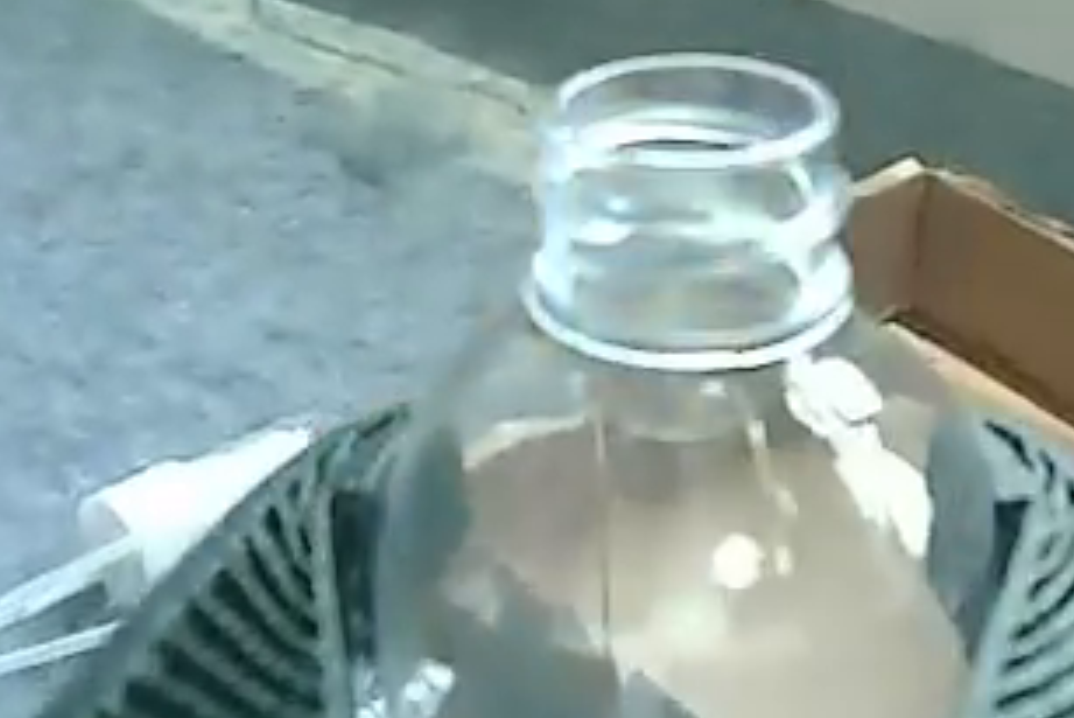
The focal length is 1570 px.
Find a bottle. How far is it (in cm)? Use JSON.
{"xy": [687, 541], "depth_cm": 9.9}
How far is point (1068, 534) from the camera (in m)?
0.106
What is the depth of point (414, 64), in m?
0.464
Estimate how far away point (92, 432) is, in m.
0.321
